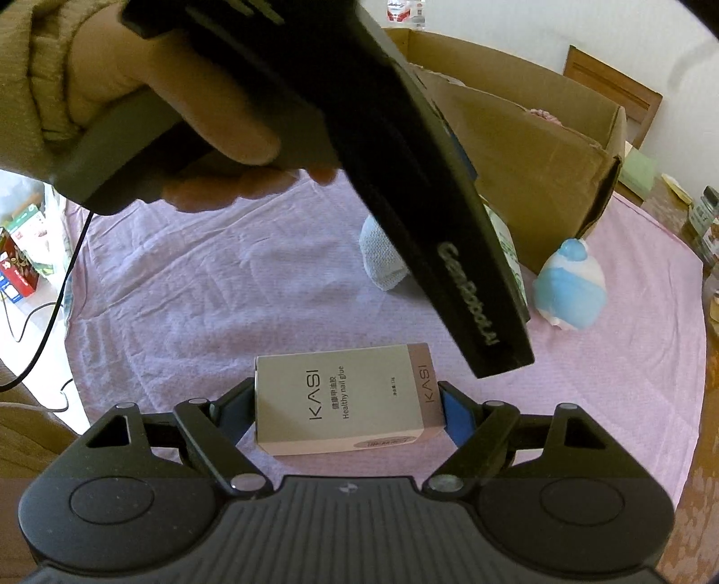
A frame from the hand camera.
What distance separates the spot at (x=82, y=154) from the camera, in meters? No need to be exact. 0.07 m
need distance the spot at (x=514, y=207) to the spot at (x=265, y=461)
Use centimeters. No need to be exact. 20 cm
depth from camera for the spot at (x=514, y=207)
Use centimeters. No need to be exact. 19 cm
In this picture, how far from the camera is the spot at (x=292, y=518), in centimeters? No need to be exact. 5 cm
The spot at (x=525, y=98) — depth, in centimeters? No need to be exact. 29 cm
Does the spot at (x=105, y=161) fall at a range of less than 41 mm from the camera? no
